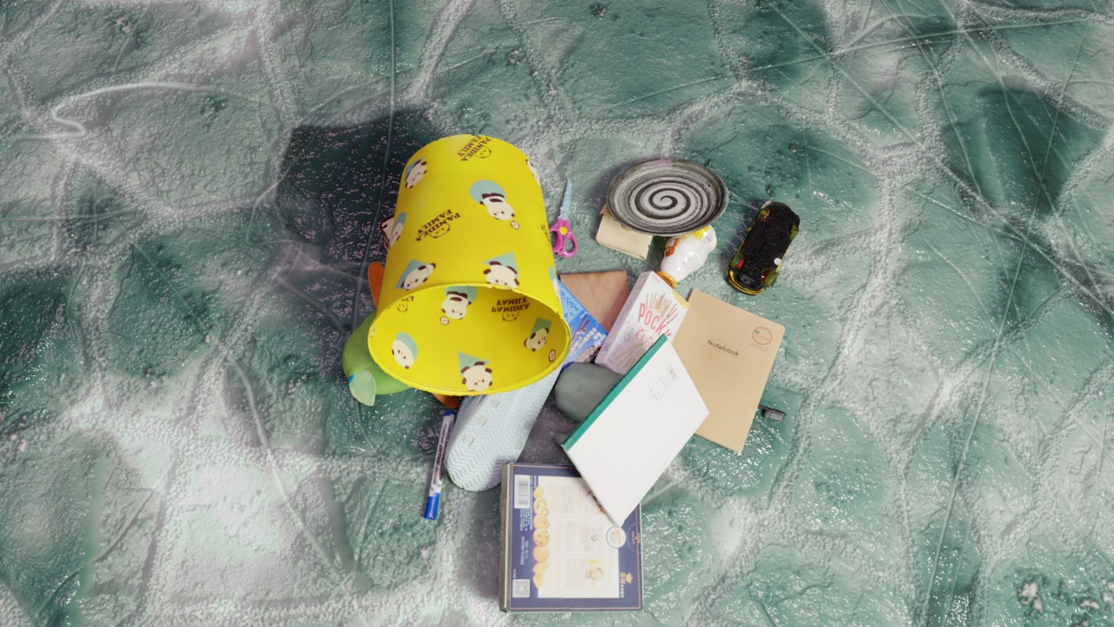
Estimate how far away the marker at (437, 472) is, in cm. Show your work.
Opposite edges: (448, 409), (429, 520)
Physical size across the view ≈ 15.0 cm
Size in the image = √((448 - 429)² + (520 - 409)²) = 113 px
Focal length ≈ 800 px
Depth = focal length · physical size / size in the image = 800 · 15.0 / 113 = 106.2 cm
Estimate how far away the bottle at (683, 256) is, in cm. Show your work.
Opposite edges: (661, 277), (711, 226)
Physical size across the view ≈ 10.5 cm
Size in the image = √((711 - 661)² + (277 - 226)²) = 71 px
Depth = focal length · physical size / size in the image = 800 · 10.5 / 71 = 118.3 cm
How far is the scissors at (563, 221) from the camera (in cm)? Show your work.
Opposite edges: (567, 180), (572, 256)
Physical size across the view ≈ 11.5 cm
Size in the image = √((572 - 567)² + (256 - 180)²) = 76 px
Depth = focal length · physical size / size in the image = 800 · 11.5 / 76 = 121.1 cm
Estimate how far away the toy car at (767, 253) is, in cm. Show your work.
Opposite edges: (789, 207), (741, 292)
Physical size across the view ≈ 14.7 cm
Size in the image = √((789 - 741)² + (292 - 207)²) = 98 px
Depth = focal length · physical size / size in the image = 800 · 14.7 / 98 = 120.0 cm
